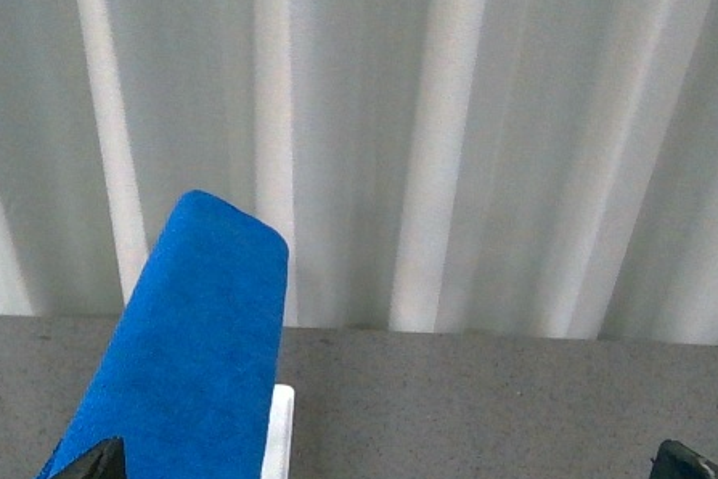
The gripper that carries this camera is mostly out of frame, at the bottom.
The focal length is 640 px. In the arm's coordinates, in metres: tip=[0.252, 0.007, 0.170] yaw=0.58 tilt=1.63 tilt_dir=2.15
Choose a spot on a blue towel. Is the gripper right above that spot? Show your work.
Blue towel: pixel (183, 381)
Going straight down, the gripper lands: below the picture
Gap right in the picture ≈ -0.076 m
Gap up in the picture ≈ 0.196 m
Picture right, in the arm's axes = (cos(yaw), sin(yaw)) = (cos(0.58), sin(0.58)) = (0.836, 0.548)
Picture up, in the arm's axes = (-sin(yaw), cos(yaw)) = (-0.548, 0.836)
Move = gap right * picture right + gap up * picture up = -0.076 * (0.836, 0.548) + 0.196 * (-0.548, 0.836) = (-0.171, 0.122) m
New position = tip + move = (0.252, 0.007) + (-0.171, 0.122) = (0.081, 0.129) m
Length of the move = sqrt((-0.171)^2 + 0.122^2) = 0.210 m
Lined up (within 0.02 m)? 0.210 >= 0.02, so no
